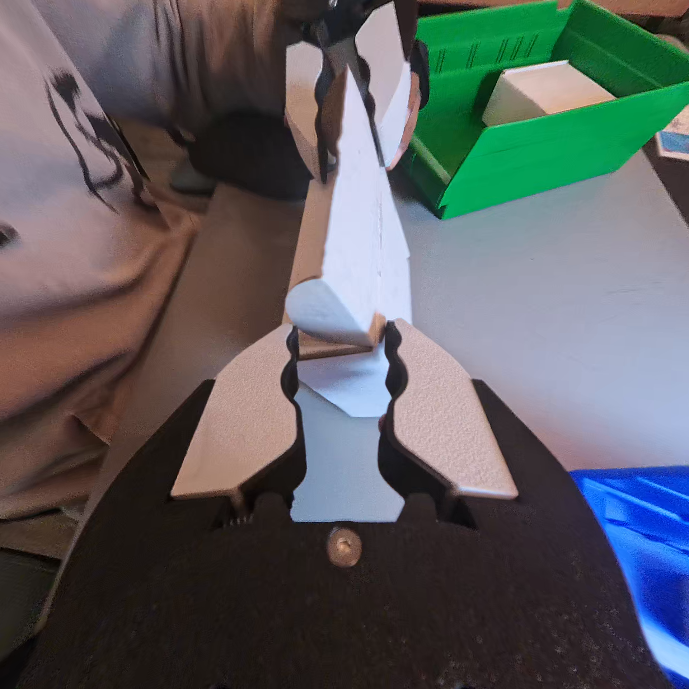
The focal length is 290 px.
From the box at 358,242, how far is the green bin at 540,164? I get 0.301m.
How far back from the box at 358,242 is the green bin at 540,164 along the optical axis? Close to 0.174m.
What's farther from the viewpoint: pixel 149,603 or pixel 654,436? Pixel 654,436 is the more distant one.
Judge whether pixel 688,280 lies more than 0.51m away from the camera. No.
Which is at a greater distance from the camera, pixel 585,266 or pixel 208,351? Pixel 585,266, I'd say.
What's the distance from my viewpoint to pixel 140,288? Its depth is about 0.270m.
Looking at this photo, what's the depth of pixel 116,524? About 0.056m.
